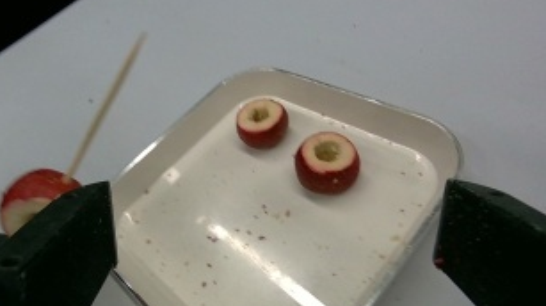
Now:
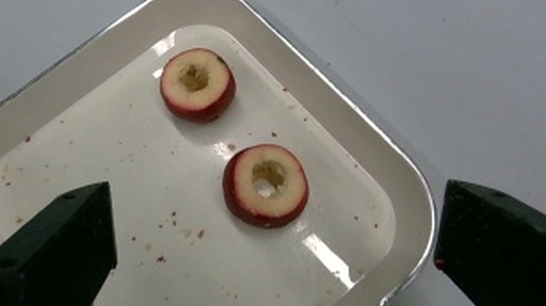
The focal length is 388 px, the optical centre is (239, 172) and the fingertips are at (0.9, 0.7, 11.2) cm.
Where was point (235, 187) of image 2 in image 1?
[305, 160]
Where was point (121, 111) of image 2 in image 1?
[210, 158]
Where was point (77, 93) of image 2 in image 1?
[177, 155]
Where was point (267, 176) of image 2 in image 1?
[325, 157]
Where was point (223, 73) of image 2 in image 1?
[277, 107]
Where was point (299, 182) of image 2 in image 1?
[349, 147]
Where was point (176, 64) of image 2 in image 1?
[245, 111]
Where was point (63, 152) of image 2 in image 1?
[173, 192]
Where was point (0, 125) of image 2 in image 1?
[126, 185]
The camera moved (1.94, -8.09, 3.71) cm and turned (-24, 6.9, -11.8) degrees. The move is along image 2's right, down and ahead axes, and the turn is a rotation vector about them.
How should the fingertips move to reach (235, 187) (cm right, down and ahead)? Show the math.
In image 1: (305, 160)
Lens distortion: small
Without the rotation = (305, 160) rotated by (24, -6.9, 11.8) degrees = (281, -2)
Disparity in y = -2 - 187 = -189 px
Pixels from centre = -2 - 172 = -174 px
Depth = (focal length × move down - pixels from centre × move ahead) / disparity = (388 × (-8.09) - (-174) × 3.71) / (-189) = (-3138.92 - (-645.54)) / (-189) = -2493.38 / (-189) = 13.2 cm
Right of the camera = (x - centre x) × depth / focal length = (235 - 239) × 13.2 / 388 = -0.1 cm
Down from the camera = (y - centre y) × depth / focal length = (187 - 172) × 13.2 / 388 = 0.5 cm
Offset = (right, down, depth) - fingertips = (-0.1, 0.5, 13.2) - (0.9, 0.7, 11.2) = (-1.0, -0.2, 2.0) cm
If I closed now, would that point be between the fingertips? no
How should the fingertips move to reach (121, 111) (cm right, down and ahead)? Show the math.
In image 1: (210, 158)
Lens distortion: small
Without the rotation = (210, 158) rotated by (24, -6.9, 11.8) degrees = (178, -31)
Disparity in y = -31 - 111 = -142 px
Pixels from centre = -31 - 172 = -203 px
Depth = (focal length × move down - pixels from centre × move ahead) / disparity = (388 × (-8.09) - (-203) × 3.71) / (-142) = (-3138.92 - (-753.13)) / (-142) = -2385.79 / (-142) = 16.8 cm
Right of the camera = (x - centre x) × depth / focal length = (121 - 239) × 16.8 / 388 = -5.1 cm
Down from the camera = (y - centre y) × depth / focal length = (111 - 172) × 16.8 / 388 = -2.6 cm
Offset = (right, down, depth) - fingertips = (-5.1, -2.6, 16.8) - (0.9, 0.7, 11.2) = (-6.0, -3.3, 5.6) cm
If I closed now, would that point be between the fingertips? no
